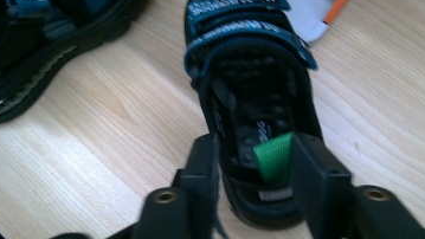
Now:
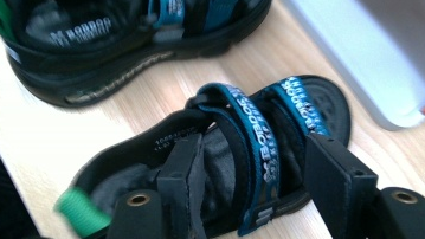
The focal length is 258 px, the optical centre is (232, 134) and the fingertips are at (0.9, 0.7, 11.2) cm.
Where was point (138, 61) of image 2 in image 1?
[45, 62]
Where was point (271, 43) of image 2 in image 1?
[168, 9]
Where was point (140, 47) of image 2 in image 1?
[37, 47]
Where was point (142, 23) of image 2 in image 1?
[9, 18]
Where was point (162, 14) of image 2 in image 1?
[19, 2]
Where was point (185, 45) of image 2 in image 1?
[82, 33]
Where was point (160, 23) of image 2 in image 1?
[21, 11]
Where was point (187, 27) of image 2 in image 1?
[74, 15]
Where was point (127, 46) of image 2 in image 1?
[16, 46]
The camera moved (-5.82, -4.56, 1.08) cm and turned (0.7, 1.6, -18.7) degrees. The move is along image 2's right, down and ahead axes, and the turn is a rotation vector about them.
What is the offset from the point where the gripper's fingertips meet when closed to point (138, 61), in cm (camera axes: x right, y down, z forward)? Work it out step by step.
In image 1: (45, 62)
Lens distortion: small
With the camera's turn undone = (45, 62) rotated by (-0.7, -1.6, 18.7) degrees = (68, 6)
Parallax in x = 68 - 138 = -70 px
Pixels from centre = 68 - 232 = -164 px
Depth = (focal length · move right - pixels from centre · move ahead) / parallax = (258 · (-5.82) - (-164) · 1.08) / (-70) = (-1501.56 - (-177.12)) / (-70) = -1324.44 / (-70) = 18.9 cm
Right of the camera = (x - centre x) · depth / focal length = (138 - 232) · 18.9 / 258 = -6.9 cm
Down from the camera = (y - centre y) · depth / focal length = (61 - 134) · 18.9 / 258 = -5.3 cm
Offset = (right, down, depth) - fingertips = (-6.9, -5.3, 18.9) - (0.9, 0.7, 11.2) = (-7.8, -6.0, 7.7) cm
Between the fingers? no
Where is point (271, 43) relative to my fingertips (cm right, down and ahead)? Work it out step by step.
In image 1: (168, 9)
Lens distortion: small
With the camera's turn undone = (168, 9) rotated by (-0.7, -1.6, 18.7) degrees = (204, -3)
Parallax in x = 204 - 271 = -67 px
Pixels from centre = 204 - 232 = -28 px
Depth = (focal length · move right - pixels from centre · move ahead) / parallax = (258 · (-5.82) - (-28) · 1.08) / (-67) = (-1501.56 - (-30.24)) / (-67) = -1471.32 / (-67) = 22.0 cm
Right of the camera = (x - centre x) · depth / focal length = (271 - 232) · 22.0 / 258 = 3.3 cm
Down from the camera = (y - centre y) · depth / focal length = (43 - 134) · 22.0 / 258 = -7.8 cm
Offset = (right, down, depth) - fingertips = (3.3, -7.8, 22.0) - (0.9, 0.7, 11.2) = (2.4, -8.5, 10.8) cm
Between the fingers? no
